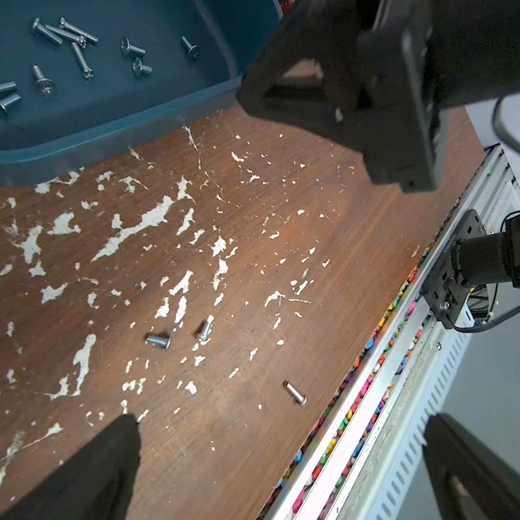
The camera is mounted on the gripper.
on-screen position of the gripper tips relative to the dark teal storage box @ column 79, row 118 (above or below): below
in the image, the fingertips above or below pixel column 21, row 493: above
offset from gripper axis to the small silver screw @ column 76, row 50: left by 139mm, up by 117mm
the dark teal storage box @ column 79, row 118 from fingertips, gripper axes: left by 135mm, up by 78mm, forward by 158mm
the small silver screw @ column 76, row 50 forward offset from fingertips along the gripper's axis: 181mm
